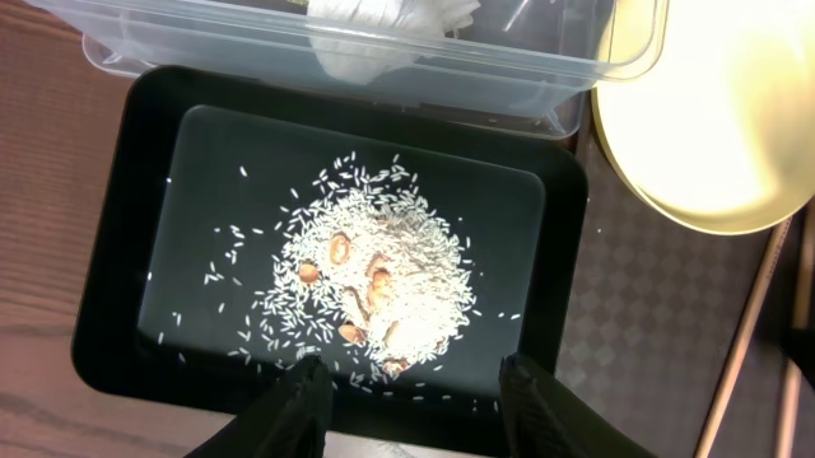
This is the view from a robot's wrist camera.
**Question:** Which way and how far, on each of its three axes, should the hand travel to reach the yellow plate near (706, 125)?
**Answer:** 0.207m right / 0.012m up / 0.219m forward

**Question:** gap between jaw tips and the black tray near (210, 125)?
**Answer:** approx. 0.238m

